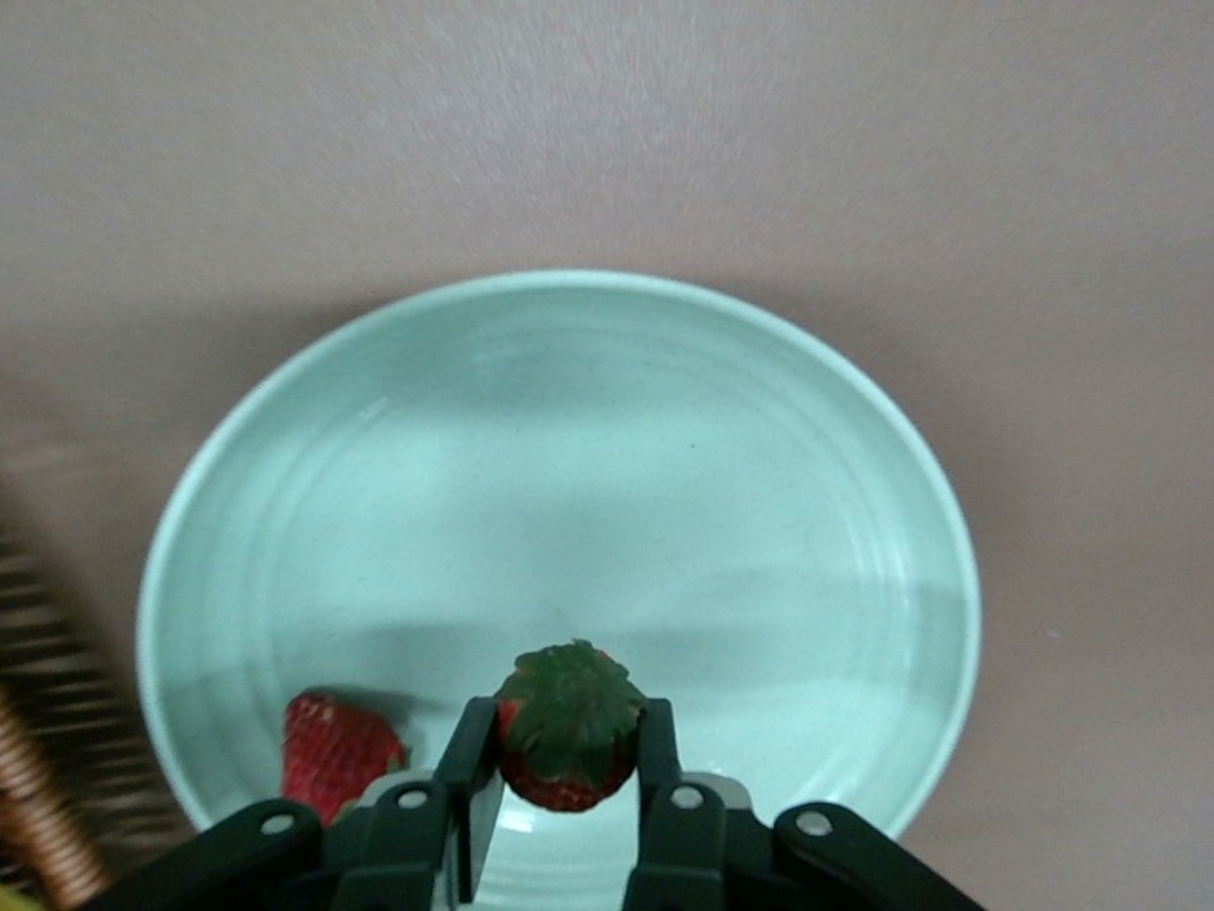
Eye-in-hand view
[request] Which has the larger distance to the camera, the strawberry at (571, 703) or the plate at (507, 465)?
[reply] The plate
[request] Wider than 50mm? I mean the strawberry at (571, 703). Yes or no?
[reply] No
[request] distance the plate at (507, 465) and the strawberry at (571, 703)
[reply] 0.062m
